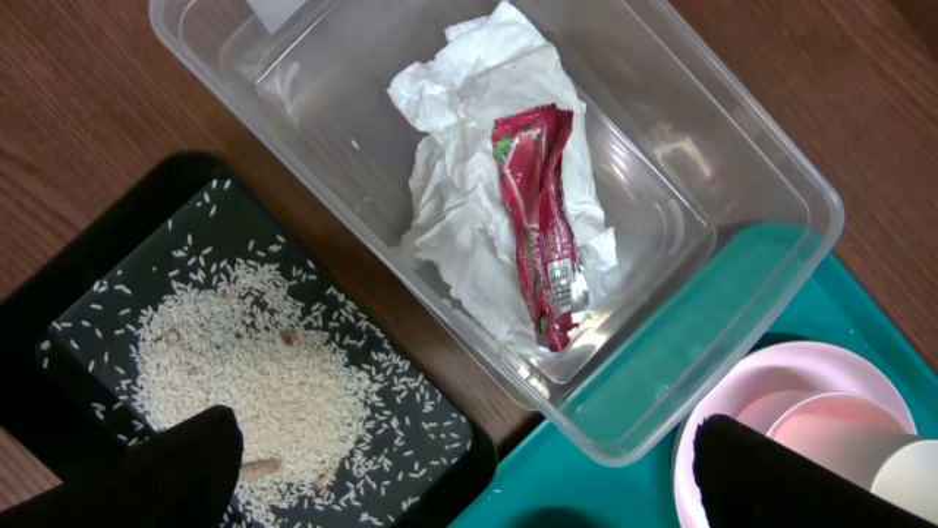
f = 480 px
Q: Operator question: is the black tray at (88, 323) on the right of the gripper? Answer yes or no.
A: no
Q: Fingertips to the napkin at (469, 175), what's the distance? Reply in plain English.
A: The straight-line distance between the gripper tips and the napkin at (469, 175) is 197 millimeters.
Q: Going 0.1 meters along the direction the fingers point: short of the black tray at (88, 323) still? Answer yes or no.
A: yes
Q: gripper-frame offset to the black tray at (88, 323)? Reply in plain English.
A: Using the gripper's own axes, the move from the fingertips to the black tray at (88, 323) is 242 millimeters to the left, 92 millimeters down and 181 millimeters forward.
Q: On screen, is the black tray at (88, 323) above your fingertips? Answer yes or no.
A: Yes.
